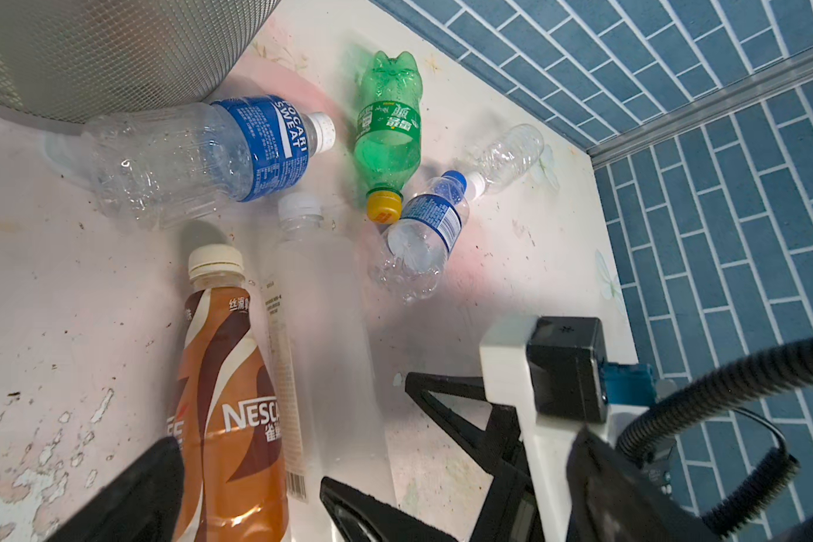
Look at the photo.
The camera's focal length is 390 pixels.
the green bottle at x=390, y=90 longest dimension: 6.3 inches
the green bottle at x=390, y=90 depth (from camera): 14.5 inches
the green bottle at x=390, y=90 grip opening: 2.3 inches
